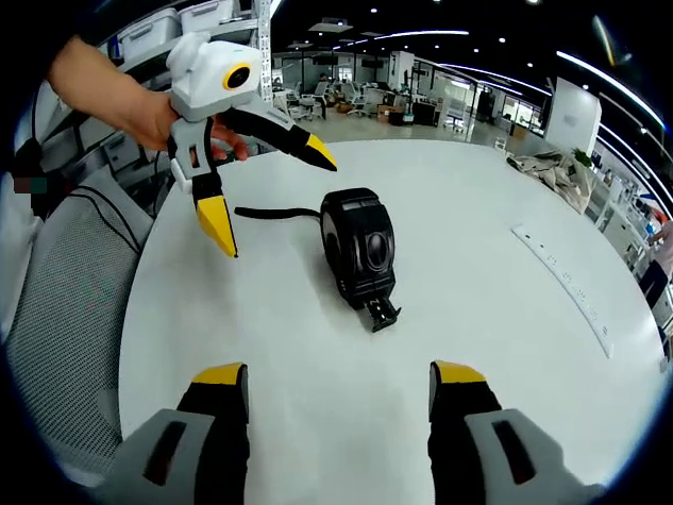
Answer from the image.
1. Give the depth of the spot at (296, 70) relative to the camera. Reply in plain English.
The spot at (296, 70) sits 402.4 centimetres from the camera.
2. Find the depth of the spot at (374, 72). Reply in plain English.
The estimated depth of the spot at (374, 72) from the camera is 428.2 centimetres.
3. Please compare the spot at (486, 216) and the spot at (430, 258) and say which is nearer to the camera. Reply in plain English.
Comparing the spot at (486, 216) with the spot at (430, 258), the nearer to the camera is the spot at (430, 258).
